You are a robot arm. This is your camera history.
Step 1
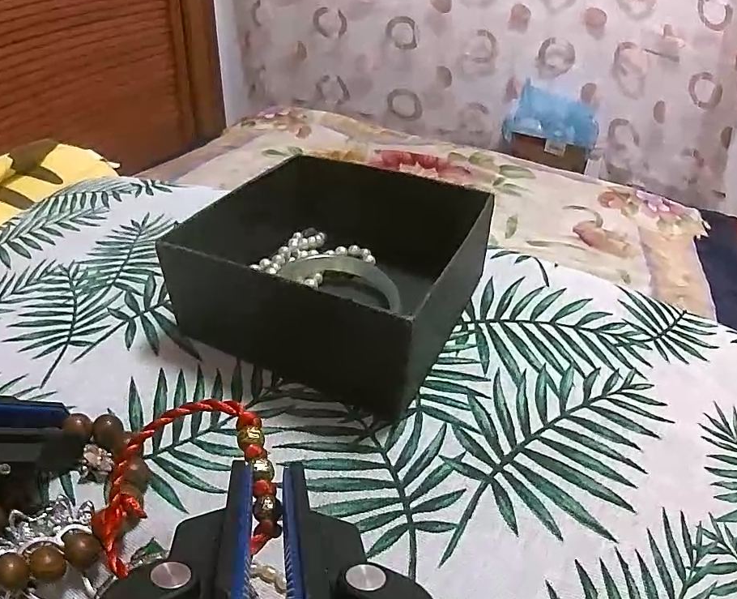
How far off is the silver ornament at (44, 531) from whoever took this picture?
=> ~13.6 cm
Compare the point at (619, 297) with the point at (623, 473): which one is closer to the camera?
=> the point at (623, 473)
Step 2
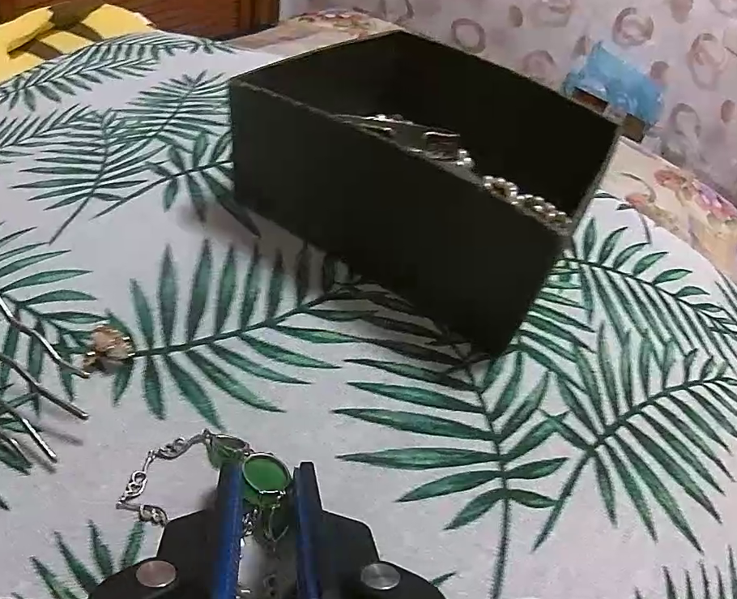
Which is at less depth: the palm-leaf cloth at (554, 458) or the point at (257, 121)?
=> the palm-leaf cloth at (554, 458)
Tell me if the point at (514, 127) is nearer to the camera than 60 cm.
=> yes
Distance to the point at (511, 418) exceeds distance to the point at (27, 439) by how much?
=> ~3.8 cm
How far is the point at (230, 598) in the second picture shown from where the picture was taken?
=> ~7.1 cm
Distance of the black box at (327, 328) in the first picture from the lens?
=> ~19.5 cm
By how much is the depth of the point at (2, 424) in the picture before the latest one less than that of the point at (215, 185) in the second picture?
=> 6.0 cm
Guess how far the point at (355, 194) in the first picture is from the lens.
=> ~30.1 cm
